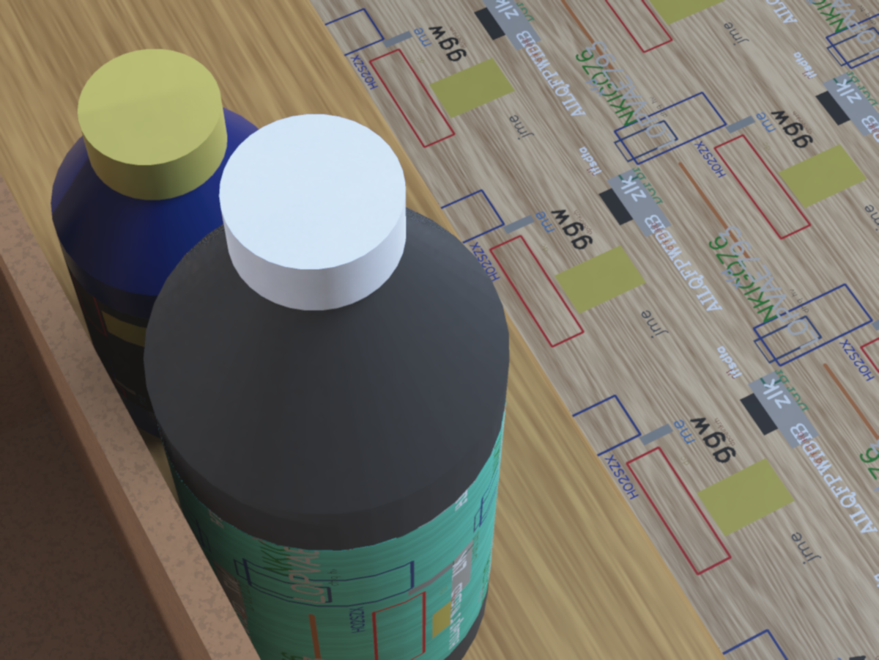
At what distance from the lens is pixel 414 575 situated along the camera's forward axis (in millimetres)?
353

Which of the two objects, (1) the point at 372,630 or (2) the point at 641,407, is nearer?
(1) the point at 372,630

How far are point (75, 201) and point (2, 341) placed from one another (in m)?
0.049

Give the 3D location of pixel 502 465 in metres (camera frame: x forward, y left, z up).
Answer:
(0.453, -0.016, -0.034)

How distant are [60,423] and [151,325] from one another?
4.51 inches

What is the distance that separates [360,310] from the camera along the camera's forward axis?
0.299 metres

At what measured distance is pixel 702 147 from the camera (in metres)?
1.331

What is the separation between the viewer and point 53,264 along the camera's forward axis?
481 millimetres

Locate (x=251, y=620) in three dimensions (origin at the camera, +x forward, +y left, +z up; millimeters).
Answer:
(379, 40, -62)

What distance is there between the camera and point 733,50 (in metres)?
1.376

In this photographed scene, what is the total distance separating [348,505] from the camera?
0.316 metres

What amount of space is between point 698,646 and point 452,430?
0.140 metres

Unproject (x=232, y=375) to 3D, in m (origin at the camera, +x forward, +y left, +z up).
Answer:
(0.308, 0.036, -0.008)

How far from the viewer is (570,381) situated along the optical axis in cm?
123.4

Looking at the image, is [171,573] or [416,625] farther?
[416,625]

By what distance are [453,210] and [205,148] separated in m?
0.934

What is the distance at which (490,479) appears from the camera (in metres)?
0.353

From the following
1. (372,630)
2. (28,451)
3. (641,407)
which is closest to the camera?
(372,630)

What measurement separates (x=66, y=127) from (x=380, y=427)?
0.227m

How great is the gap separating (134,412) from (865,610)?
80.4 centimetres

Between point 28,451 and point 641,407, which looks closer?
point 28,451

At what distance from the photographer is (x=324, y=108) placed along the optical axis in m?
0.507

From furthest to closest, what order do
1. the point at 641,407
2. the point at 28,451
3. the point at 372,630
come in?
the point at 641,407 → the point at 28,451 → the point at 372,630
